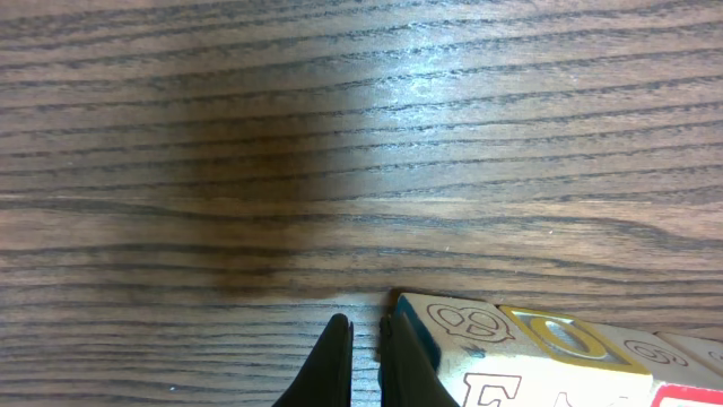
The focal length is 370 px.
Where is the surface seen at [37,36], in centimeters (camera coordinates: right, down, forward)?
(-7.8, -4.0, 8.7)

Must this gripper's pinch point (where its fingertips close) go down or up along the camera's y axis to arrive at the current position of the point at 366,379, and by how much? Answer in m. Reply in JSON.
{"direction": "down", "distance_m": 0.022}

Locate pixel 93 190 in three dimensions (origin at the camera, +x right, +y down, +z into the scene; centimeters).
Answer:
(-7.1, -0.4, 9.6)

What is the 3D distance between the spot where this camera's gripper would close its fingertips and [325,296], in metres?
0.02

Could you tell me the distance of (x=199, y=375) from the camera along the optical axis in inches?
4.32

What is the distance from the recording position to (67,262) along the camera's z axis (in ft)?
0.32

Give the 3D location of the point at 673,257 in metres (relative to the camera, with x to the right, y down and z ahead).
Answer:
(0.102, 0.017, 0.120)

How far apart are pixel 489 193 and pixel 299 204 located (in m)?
0.06

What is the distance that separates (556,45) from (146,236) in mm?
125

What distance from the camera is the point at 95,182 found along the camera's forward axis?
95 mm

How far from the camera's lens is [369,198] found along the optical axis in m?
0.10

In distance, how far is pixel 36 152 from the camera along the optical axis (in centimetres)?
9.2

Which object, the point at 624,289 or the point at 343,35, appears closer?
the point at 343,35

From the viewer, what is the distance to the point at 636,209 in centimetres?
11.5

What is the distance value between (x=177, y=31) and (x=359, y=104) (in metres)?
0.05

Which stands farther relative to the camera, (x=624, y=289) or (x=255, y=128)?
(x=624, y=289)

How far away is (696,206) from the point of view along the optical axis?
0.383ft

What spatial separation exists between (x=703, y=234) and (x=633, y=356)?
5.2 cm

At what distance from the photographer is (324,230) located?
0.344 feet

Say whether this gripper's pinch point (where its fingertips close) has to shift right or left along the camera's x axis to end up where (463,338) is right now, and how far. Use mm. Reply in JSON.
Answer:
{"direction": "right", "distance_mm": 25}

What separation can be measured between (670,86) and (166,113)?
14.3 centimetres

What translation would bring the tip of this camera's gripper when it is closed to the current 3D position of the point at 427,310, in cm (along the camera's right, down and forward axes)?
(1.9, -0.5, 0.5)

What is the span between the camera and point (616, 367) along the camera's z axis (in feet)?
0.30

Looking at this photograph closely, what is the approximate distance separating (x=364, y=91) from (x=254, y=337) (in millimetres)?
78
